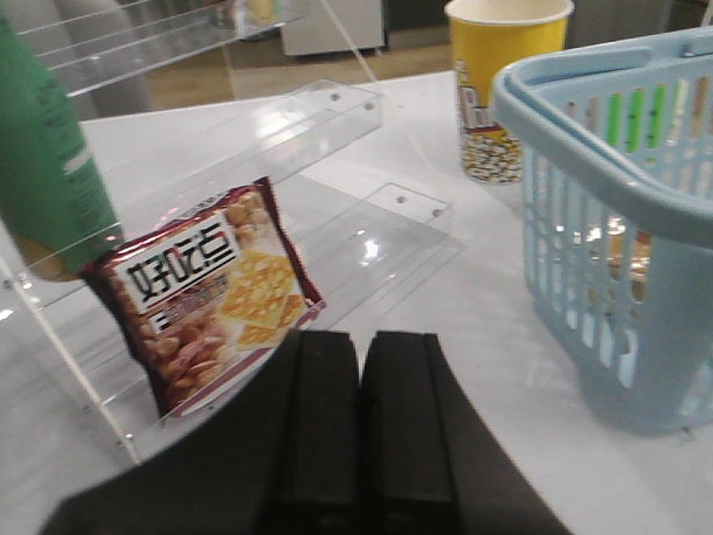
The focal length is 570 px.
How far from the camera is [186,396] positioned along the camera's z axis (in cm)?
39.1

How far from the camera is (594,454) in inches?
14.31

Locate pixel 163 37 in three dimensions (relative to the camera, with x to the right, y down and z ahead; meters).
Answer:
(-0.151, -0.179, 0.445)

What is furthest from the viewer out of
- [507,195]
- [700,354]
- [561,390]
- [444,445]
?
[507,195]

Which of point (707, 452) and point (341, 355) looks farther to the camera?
point (707, 452)

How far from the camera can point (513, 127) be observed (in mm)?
349

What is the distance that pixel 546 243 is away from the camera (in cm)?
40.4

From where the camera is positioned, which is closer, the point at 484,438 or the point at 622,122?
the point at 484,438

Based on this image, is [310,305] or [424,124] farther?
[424,124]

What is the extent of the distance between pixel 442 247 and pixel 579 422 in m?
0.218

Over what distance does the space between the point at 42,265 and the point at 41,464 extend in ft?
0.446

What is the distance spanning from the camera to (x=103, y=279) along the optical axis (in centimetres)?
35.1

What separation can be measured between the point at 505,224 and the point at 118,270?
370mm

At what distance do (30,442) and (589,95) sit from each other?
468 millimetres

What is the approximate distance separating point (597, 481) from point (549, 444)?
0.034m

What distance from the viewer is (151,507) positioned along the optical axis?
6.5 cm

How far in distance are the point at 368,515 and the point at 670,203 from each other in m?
0.229

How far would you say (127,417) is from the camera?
1.366ft

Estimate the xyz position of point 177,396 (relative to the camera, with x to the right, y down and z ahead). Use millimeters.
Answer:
(-119, 85, 387)

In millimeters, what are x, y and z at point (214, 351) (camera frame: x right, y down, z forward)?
(-98, 57, 400)

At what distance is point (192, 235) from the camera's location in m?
0.380

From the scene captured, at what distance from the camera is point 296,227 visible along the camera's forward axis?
60.3 cm

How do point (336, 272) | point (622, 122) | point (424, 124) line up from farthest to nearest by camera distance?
1. point (424, 124)
2. point (336, 272)
3. point (622, 122)
